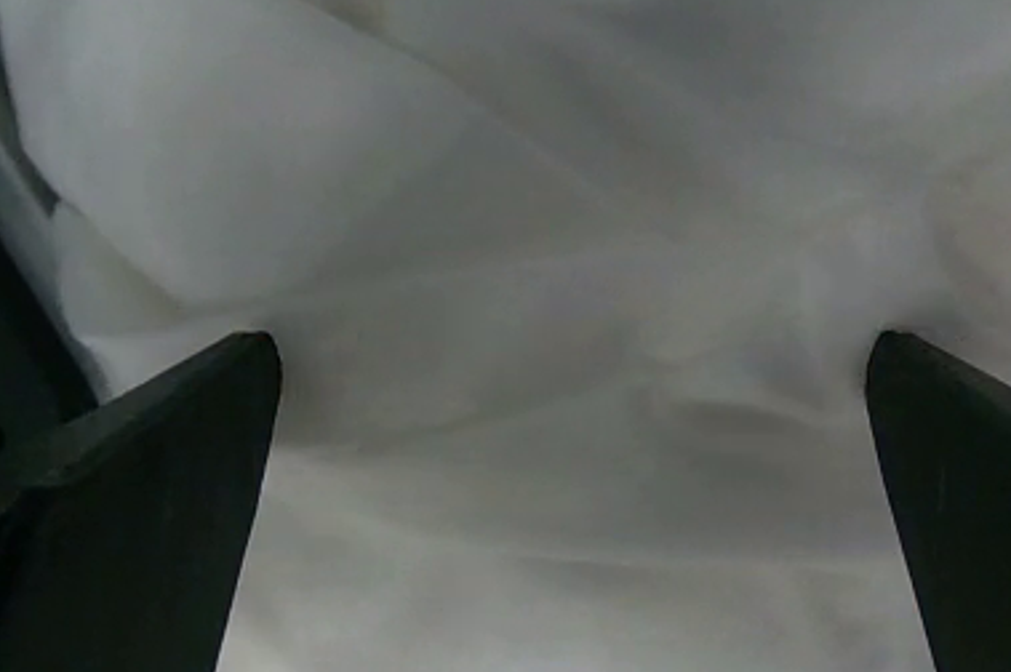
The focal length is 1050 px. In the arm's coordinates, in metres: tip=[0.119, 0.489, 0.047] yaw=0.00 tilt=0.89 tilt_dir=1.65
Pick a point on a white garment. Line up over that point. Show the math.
White garment: pixel (574, 1)
Where the gripper would land: (575, 353)
Gap right in the image ≈ -0.001 m
Gap up in the image ≈ 0.058 m
Image right, in the arm's axes = (cos(yaw), sin(yaw)) = (cos(0.00), sin(0.00)) = (1.000, 0.000)
Image up, in the arm's axes = (-sin(yaw), cos(yaw)) = (0.000, 1.000)
Move = gap right · image right + gap up · image up = -0.001 · (1.000, 0.000) + 0.058 · (0.000, 1.000) = (-0.001, 0.058) m
Goal = tip + move = (0.119, 0.489) + (-0.001, 0.058) = (0.118, 0.547) m
Length of the move = √((-0.001)² + 0.058²) = 0.058 m
Lined up to begin with (within 0.02 m)? 0.058 ≥ 0.02, so no
